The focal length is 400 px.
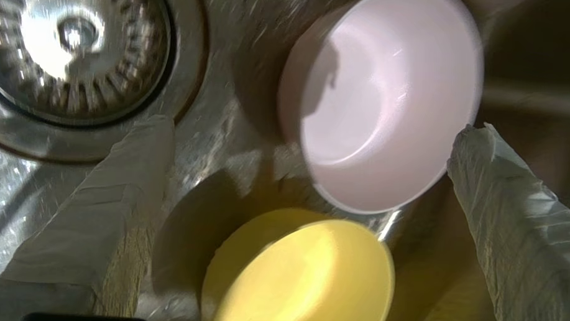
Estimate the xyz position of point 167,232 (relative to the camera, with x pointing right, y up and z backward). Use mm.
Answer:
(-69, -42, -232)

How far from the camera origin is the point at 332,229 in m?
0.262

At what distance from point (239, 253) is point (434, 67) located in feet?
0.570

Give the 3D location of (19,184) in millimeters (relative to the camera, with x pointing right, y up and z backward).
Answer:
(-126, -11, -186)

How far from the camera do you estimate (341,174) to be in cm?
27.0

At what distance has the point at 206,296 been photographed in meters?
0.235

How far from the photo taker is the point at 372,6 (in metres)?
0.239

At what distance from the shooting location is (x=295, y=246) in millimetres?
271

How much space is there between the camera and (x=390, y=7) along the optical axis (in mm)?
240

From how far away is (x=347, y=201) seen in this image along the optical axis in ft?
0.822

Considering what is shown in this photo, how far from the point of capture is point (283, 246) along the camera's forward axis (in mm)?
267

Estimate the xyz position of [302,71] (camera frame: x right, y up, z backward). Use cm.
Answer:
(1.0, 5.1, -22.9)

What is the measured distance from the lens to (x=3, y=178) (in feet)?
0.597
